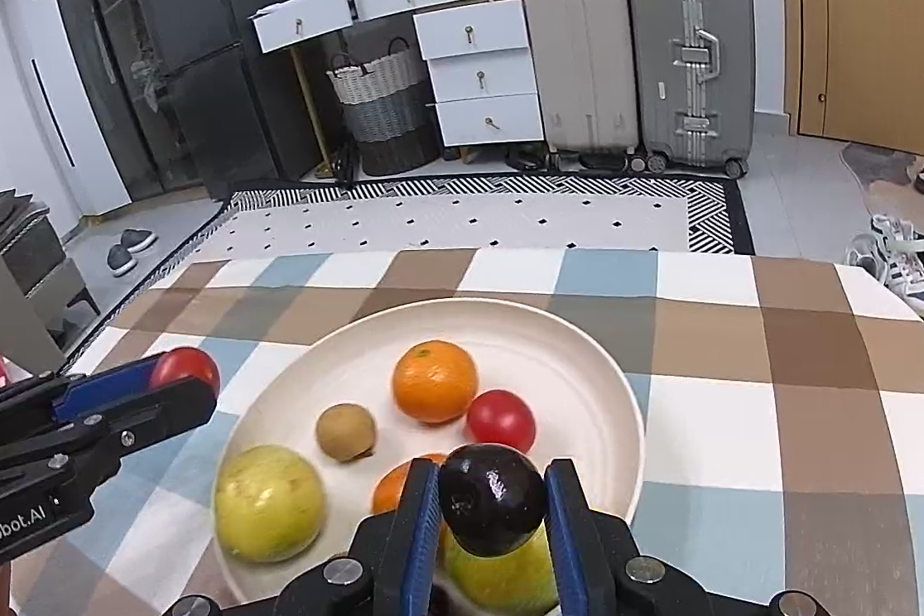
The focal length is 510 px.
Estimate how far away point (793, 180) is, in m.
1.32
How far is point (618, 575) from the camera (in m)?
0.08
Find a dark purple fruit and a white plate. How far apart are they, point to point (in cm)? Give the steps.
Dark purple fruit: at (491, 490), depth ≈ 11.1 cm
White plate: at (528, 352), depth ≈ 26.3 cm
Difference across the image ≈ 3.7 cm
Depth difference = 26.3 - 11.1 = 15.2 cm
Straight-line distance = sqrt(difference across the image^2 + depth difference^2) = sqrt(3.7^2 + 15.2^2) = 15.6 cm
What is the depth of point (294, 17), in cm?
134.5
